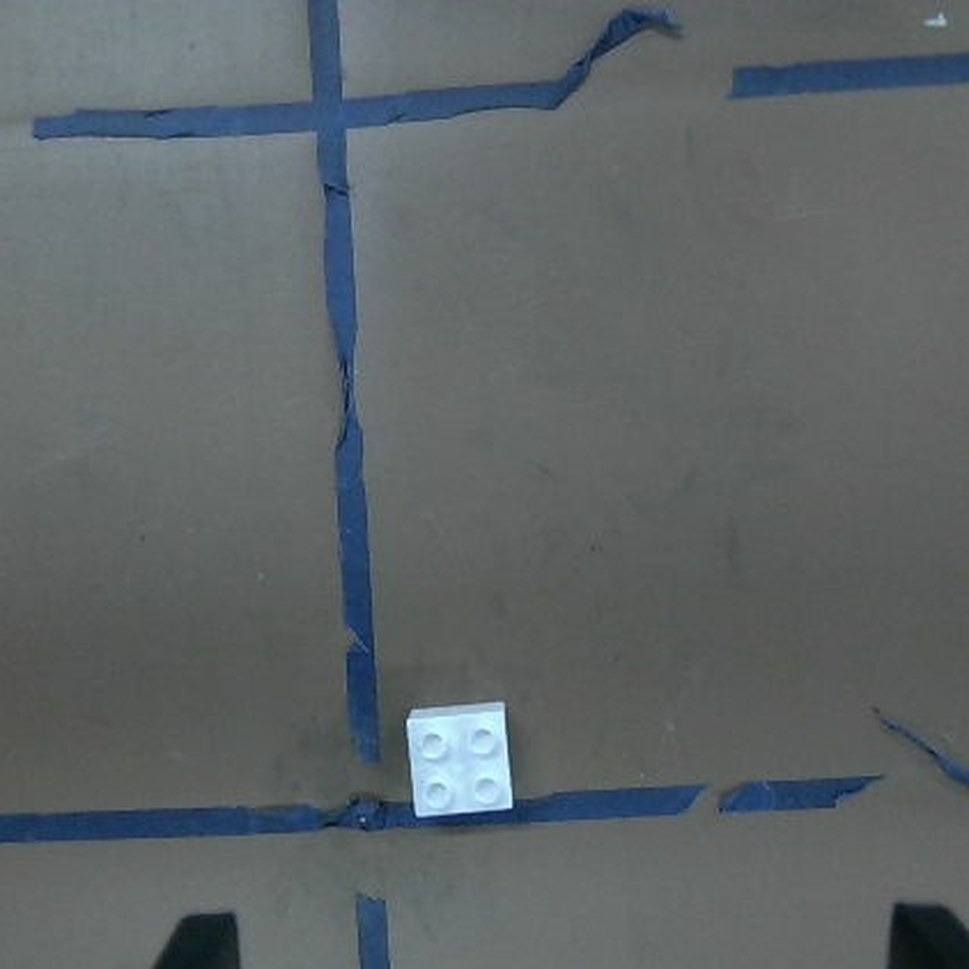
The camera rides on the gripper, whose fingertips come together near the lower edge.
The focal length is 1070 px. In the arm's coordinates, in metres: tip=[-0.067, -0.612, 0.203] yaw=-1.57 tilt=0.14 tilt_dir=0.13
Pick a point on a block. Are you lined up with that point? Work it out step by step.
Block: pixel (458, 745)
Going straight down, the gripper lands at: (529, 735)
Error right in the image: about -0.023 m
Error up in the image: about 0.000 m
Image right, in the arm's axes = (cos(yaw), sin(yaw)) = (cos(-1.57), sin(-1.57)) = (0.001, -1.000)
Image up, in the arm's axes = (-sin(yaw), cos(yaw)) = (1.000, 0.001)
Move = error right * image right + error up * image up = -0.023 * (0.001, -1.000) + 0.000 * (1.000, 0.001) = (0.000, 0.023) m
Target = tip + move = (-0.067, -0.612) + (0.000, 0.023) = (-0.067, -0.589) m
Length of the move = sqrt(0.000^2 + 0.023^2) = 0.023 m
Lined up (within 0.02 m)? 0.023 >= 0.02, so no
